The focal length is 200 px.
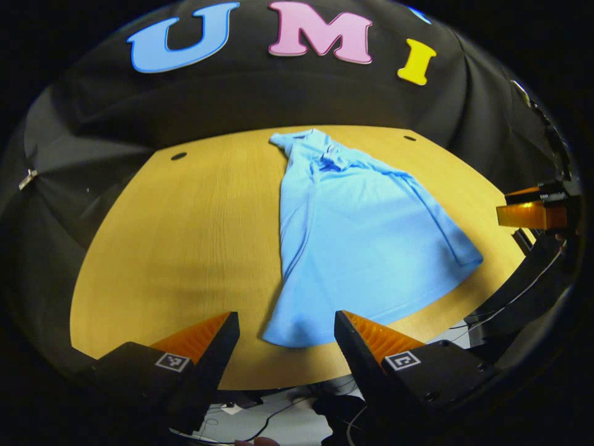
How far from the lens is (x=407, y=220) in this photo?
305 mm

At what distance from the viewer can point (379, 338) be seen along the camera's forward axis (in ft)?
0.302

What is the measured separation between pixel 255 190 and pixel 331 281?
0.774 ft

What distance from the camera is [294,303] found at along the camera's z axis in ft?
0.682

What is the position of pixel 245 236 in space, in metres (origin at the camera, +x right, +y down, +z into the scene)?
(-0.075, 0.022, 0.280)

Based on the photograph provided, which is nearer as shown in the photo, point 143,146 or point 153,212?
point 153,212

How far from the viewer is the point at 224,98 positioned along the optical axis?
0.451 metres

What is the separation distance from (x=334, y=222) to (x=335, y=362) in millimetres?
219

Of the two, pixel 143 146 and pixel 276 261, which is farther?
pixel 143 146

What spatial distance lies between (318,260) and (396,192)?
0.238 meters

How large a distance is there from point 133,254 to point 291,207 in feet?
0.971

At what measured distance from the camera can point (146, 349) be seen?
0.056m

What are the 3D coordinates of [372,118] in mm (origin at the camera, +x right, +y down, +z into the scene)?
(303, -469, 640)

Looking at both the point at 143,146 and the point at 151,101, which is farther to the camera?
the point at 143,146

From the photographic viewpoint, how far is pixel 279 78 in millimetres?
439

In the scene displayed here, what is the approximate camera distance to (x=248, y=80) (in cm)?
41.7

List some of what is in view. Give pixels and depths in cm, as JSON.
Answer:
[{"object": "shirt", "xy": [361, 241], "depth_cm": 27.3}, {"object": "wooden table", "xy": [181, 236], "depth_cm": 28.1}]

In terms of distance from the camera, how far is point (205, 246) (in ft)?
0.871
